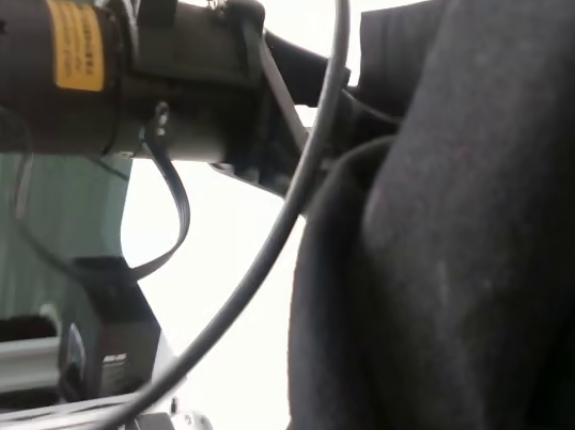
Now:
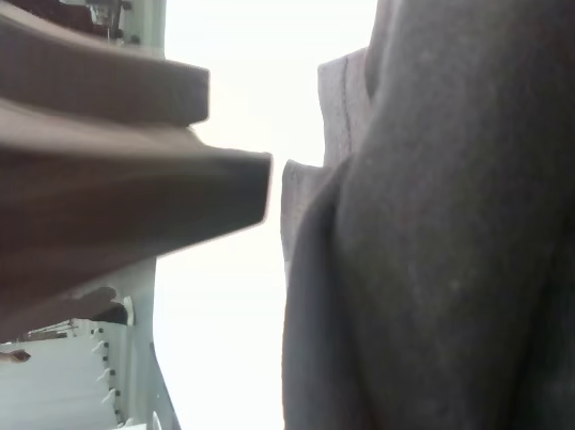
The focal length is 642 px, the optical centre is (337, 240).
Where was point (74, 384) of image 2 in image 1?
out of view
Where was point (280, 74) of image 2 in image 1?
[307, 11]
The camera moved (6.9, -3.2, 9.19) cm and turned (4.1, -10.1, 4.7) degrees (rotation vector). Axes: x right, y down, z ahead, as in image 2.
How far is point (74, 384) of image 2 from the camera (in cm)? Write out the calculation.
Match in image 1: out of view, so can't triangulate
Depth ≈ 341.8 cm
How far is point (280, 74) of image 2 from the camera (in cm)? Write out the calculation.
Match in image 1: (307, 11)
Lens distortion: small
With the camera's turn undone = (307, 11) rotated by (-4.1, 10.1, -4.7) degrees = (403, 59)
Shift in x = 403 - 280 = 123 px
Pixels from centre = 403 - 337 = 66 px
Depth = (focal length · move right - pixels from centre · move ahead) / shift = (642 · 6.9 - 66 · 9.19) / 123 = (4429.8 - 606.54) / 123 = 3823.26 / 123 = 31.1 cm
